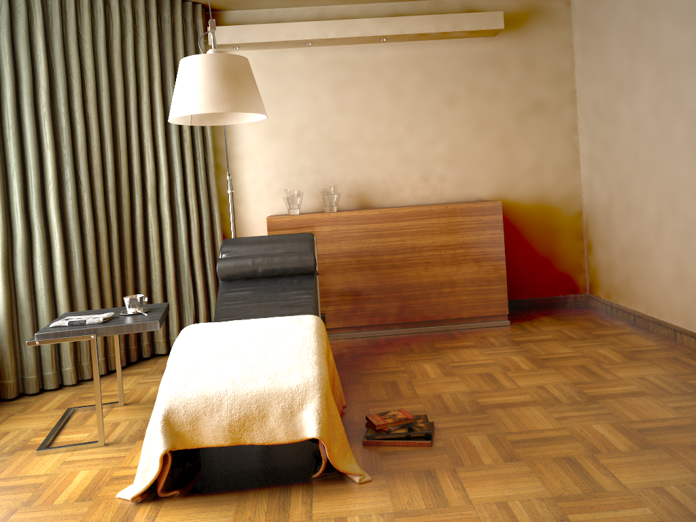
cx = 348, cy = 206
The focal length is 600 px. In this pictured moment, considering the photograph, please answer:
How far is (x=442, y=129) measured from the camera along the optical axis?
468 centimetres

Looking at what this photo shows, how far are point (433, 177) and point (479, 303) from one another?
1044 millimetres

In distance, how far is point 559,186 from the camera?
4.74 metres

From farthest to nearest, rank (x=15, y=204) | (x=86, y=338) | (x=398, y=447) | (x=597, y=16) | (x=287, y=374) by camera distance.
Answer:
(x=597, y=16)
(x=15, y=204)
(x=86, y=338)
(x=398, y=447)
(x=287, y=374)

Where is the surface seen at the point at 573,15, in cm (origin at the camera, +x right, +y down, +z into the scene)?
(177, -149, 469)

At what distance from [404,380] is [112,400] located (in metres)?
1.58

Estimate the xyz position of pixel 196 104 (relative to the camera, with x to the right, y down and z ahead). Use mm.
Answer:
(-646, -439, 2566)

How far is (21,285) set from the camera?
339 cm

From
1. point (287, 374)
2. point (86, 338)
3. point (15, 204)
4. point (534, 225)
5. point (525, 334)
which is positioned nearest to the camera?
point (287, 374)

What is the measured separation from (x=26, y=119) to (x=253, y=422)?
2367 millimetres

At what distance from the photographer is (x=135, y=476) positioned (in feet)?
7.58

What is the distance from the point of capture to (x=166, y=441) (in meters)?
2.04

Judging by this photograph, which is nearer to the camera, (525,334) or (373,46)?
(525,334)

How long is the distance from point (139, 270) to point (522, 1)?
3493mm

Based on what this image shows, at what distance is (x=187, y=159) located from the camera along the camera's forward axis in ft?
13.9

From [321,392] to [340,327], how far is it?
2.10 meters

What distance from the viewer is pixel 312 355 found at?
7.50ft

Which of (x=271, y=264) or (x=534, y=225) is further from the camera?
(x=534, y=225)

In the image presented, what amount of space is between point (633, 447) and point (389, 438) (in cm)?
93

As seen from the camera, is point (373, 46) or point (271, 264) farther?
point (373, 46)

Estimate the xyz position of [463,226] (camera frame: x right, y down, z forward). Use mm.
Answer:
(823, 140, 4263)

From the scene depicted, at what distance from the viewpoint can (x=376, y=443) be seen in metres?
2.43

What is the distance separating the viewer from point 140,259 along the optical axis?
3995 millimetres
